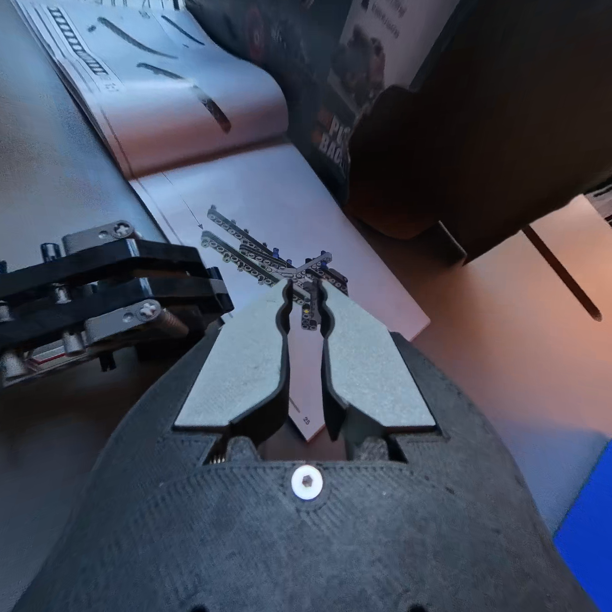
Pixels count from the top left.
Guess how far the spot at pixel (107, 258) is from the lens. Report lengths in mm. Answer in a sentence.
The depth of the spot at pixel (107, 258) is 87 mm.

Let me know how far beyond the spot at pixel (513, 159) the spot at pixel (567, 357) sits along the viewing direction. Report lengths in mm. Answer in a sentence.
The spot at pixel (567, 357) is farther from the camera than the spot at pixel (513, 159) by 77 mm.

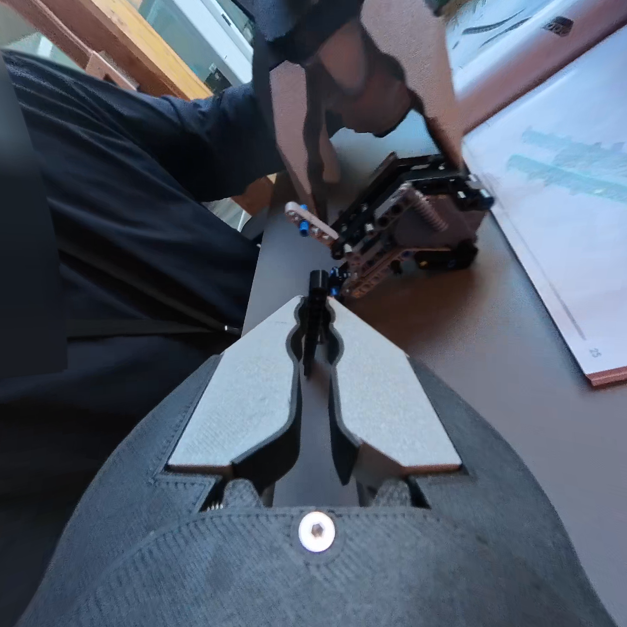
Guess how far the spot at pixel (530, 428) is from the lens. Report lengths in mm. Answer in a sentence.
The depth of the spot at pixel (530, 428) is 115 mm.

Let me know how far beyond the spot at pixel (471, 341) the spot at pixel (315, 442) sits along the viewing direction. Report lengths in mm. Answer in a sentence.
The spot at pixel (315, 442) is farther from the camera than the spot at pixel (471, 341) by 33 mm.

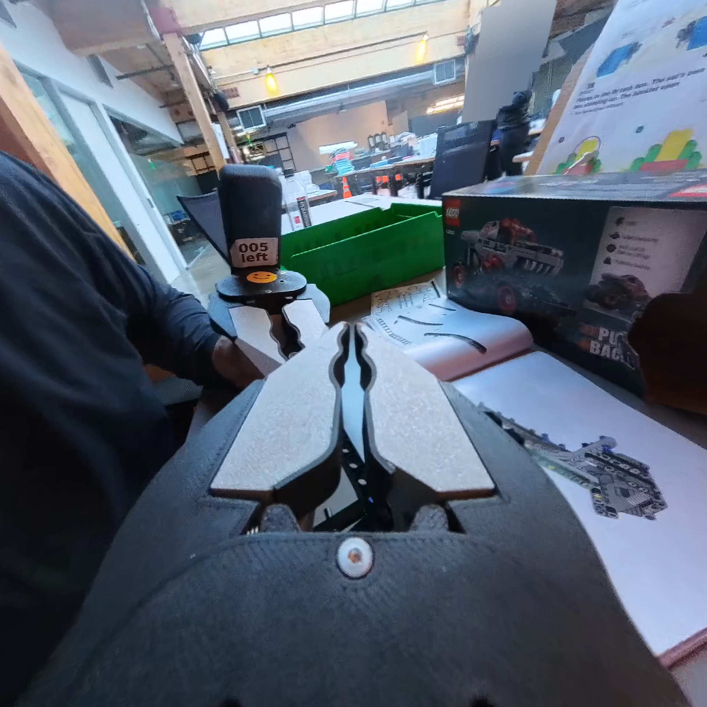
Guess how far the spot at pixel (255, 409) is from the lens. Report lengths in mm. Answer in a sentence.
The depth of the spot at pixel (255, 409) is 85 mm.

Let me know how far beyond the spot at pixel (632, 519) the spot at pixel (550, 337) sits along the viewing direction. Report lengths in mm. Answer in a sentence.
The spot at pixel (550, 337) is farther from the camera than the spot at pixel (632, 519) by 124 mm.

